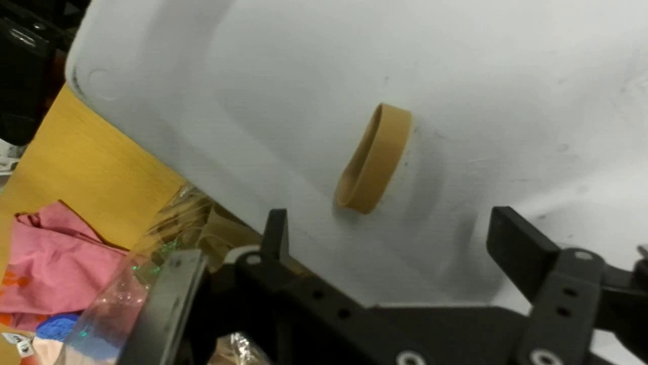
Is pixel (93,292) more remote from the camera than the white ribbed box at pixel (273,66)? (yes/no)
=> yes
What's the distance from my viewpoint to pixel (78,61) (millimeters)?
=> 155 mm
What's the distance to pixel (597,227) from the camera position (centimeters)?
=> 17.9 cm
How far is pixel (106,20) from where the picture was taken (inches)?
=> 5.8 in
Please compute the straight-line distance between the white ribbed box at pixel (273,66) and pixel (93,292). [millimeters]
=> 422 mm
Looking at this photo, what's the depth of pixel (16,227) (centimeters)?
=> 44.3 cm
